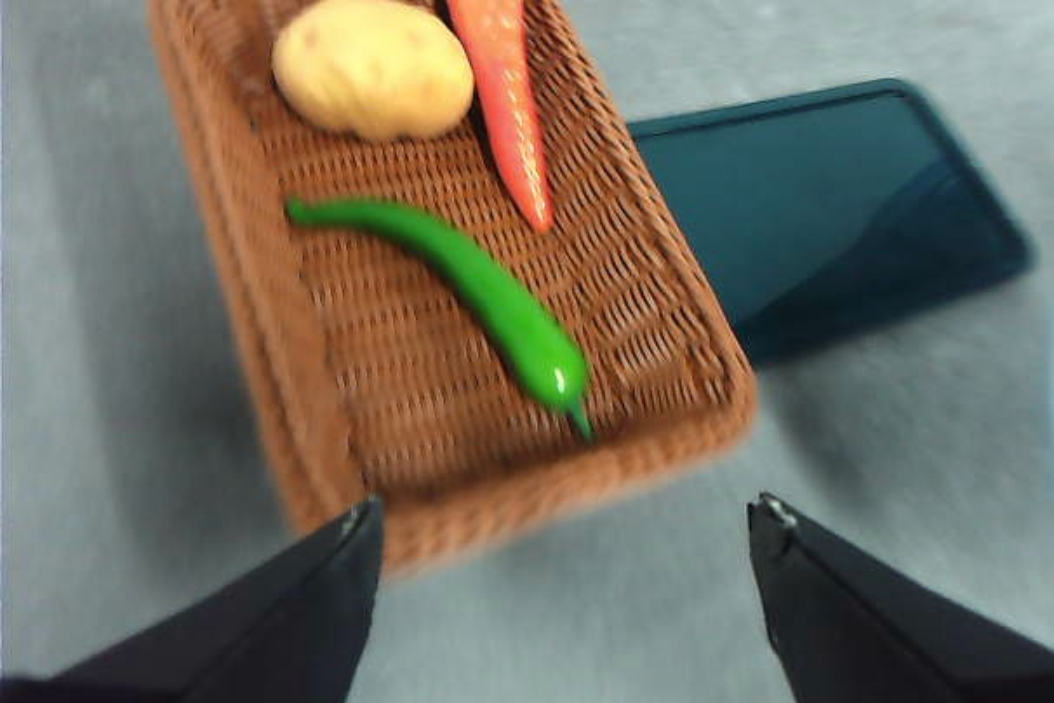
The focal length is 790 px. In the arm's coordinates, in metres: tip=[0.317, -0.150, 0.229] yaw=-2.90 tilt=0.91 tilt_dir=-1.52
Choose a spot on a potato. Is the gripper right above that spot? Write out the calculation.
Potato: at (374, 63)
Where the gripper would land: (440, 701)
Error right in the image ≈ -0.058 m
Error up in the image ≈ 0.257 m
Image right, in the arm's axes = (cos(yaw), sin(yaw)) = (cos(-2.90), sin(-2.90)) = (-0.971, -0.239)
Image up, in the arm's axes = (-sin(yaw), cos(yaw)) = (0.239, -0.971)
Move = error right × image right + error up × image up = -0.058 × (-0.971, -0.239) + 0.257 × (0.239, -0.971) = (0.118, -0.236) m
New position = tip + move = (0.317, -0.150) + (0.118, -0.236) = (0.435, -0.386) m
Distance to move = √(0.118² + (-0.236)²) = 0.264 m
Lined up (within 0.02 m)? 0.264 ≥ 0.02, so no
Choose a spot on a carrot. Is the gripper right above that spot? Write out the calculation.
Carrot: at (506, 66)
Where the gripper would land: (440, 701)
Error right in the image ≈ 0.003 m
Error up in the image ≈ 0.279 m
Image right, in the arm's axes = (cos(yaw), sin(yaw)) = (cos(-2.90), sin(-2.90)) = (-0.971, -0.239)
Image up, in the arm's axes = (-sin(yaw), cos(yaw)) = (0.239, -0.971)
Move = error right × image right + error up × image up = 0.003 × (-0.971, -0.239) + 0.279 × (0.239, -0.971) = (0.064, -0.272) m
New position = tip + move = (0.317, -0.150) + (0.064, -0.272) = (0.381, -0.422) m
Distance to move = √(0.064² + (-0.272)²) = 0.279 m
Lined up (within 0.02 m)? 0.279 ≥ 0.02, so no
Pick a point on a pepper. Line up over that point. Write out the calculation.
Pepper: at (493, 298)
Where the gripper would land: (440, 701)
Error right in the image ≈ 0.005 m
Error up in the image ≈ 0.158 m
Image right, in the arm's axes = (cos(yaw), sin(yaw)) = (cos(-2.90), sin(-2.90)) = (-0.971, -0.239)
Image up, in the arm's axes = (-sin(yaw), cos(yaw)) = (0.239, -0.971)
Move = error right × image right + error up × image up = 0.005 × (-0.971, -0.239) + 0.158 × (0.239, -0.971) = (0.033, -0.155) m
New position = tip + move = (0.317, -0.150) + (0.033, -0.155) = (0.350, -0.305) m
Distance to move = √(0.033² + (-0.155)²) = 0.158 m
Already lined up (within 0.02 m)? 0.158 ≥ 0.02, so no
